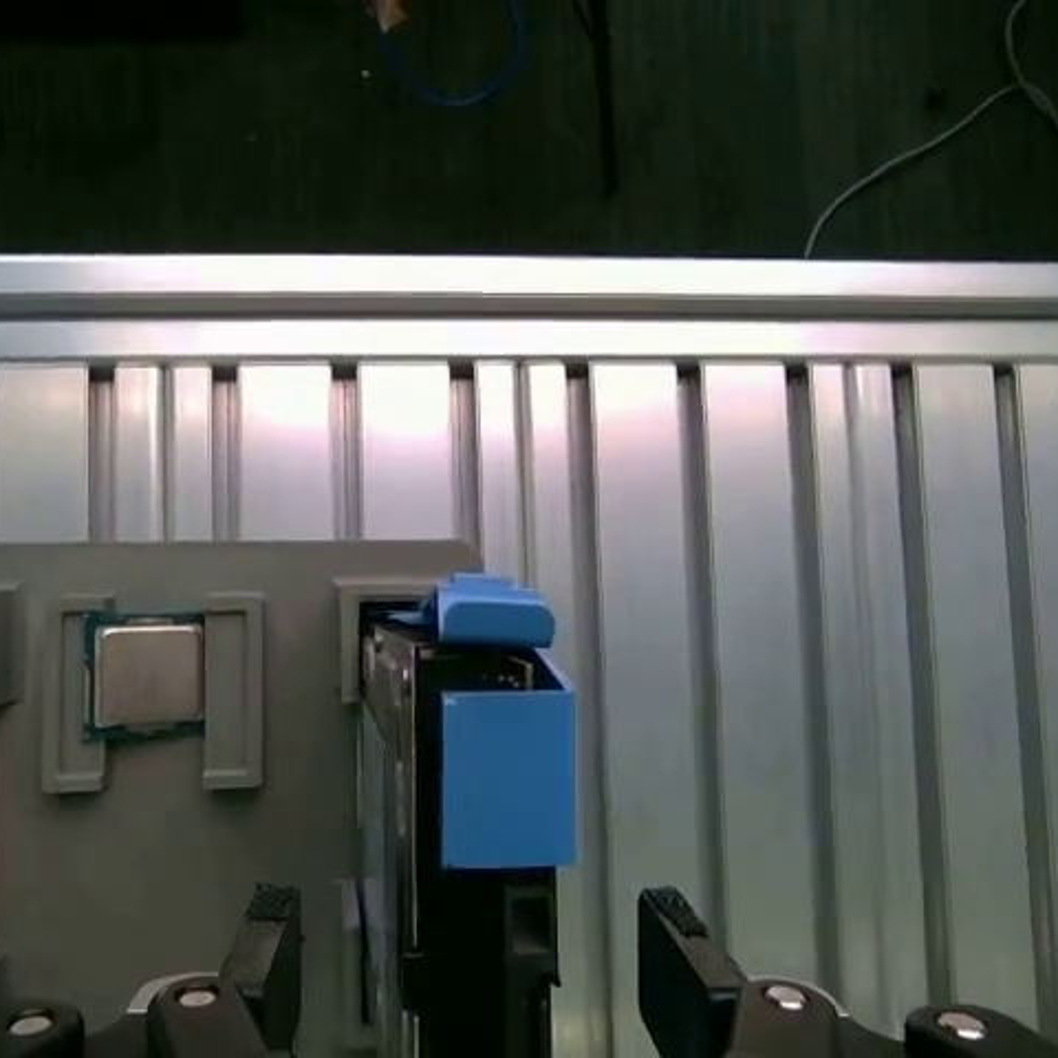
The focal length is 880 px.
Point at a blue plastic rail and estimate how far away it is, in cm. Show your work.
Position in the image: (501, 761)
Edges: (441, 731), (574, 710)
Apparent size = √((574 - 441)² + (731 - 710)²) = 135 px
Physical size ≈ 2.1 cm
Depth = focal length × physical size / apparent size = 880 × 2.1 / 135 = 13.7 cm
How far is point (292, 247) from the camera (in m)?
1.11
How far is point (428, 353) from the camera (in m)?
0.29
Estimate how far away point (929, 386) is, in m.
0.31
